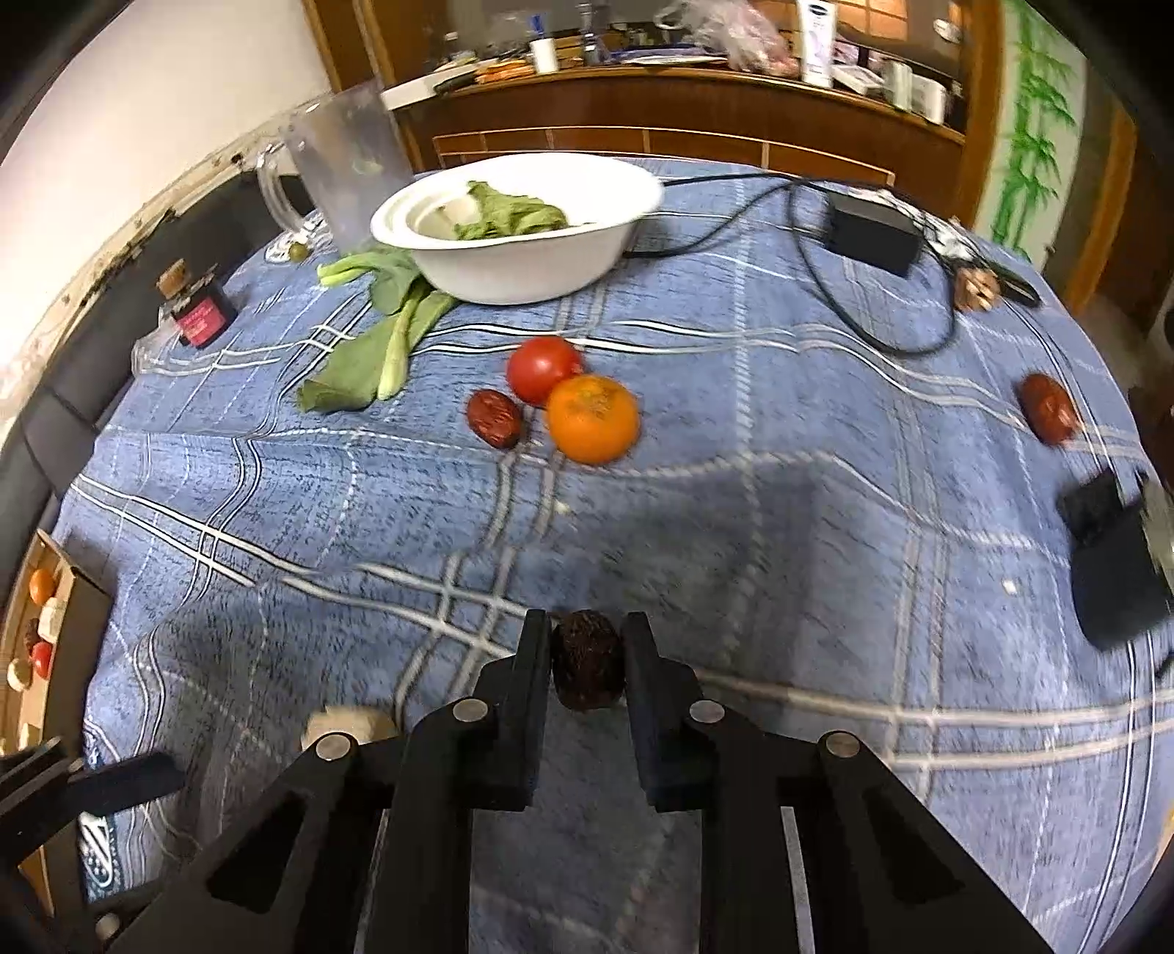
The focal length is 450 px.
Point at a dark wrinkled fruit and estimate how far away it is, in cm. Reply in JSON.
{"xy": [585, 670], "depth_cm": 10.8}
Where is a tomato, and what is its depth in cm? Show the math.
Location: (541, 369)
Edge pixels: (512, 392), (570, 342)
Span in pixels = sqrt((570 - 512)**2 + (392 - 342)**2) = 77 px
Physical span ~ 3.0 cm
Depth = focal length * physical span / span in pixels = 450 * 3.0 / 77 = 17.5 cm
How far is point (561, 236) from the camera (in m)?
0.160
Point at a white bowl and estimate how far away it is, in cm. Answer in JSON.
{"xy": [513, 272], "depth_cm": 18.5}
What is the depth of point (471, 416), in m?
0.170
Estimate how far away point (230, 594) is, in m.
0.151
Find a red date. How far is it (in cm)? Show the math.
Location: (494, 419)
Edge pixels: (477, 437), (513, 400)
Span in pixels = sqrt((513 - 477)**2 + (437 - 400)**2) = 52 px
Physical span ~ 1.9 cm
Depth = focal length * physical span / span in pixels = 450 * 1.9 / 52 = 16.4 cm
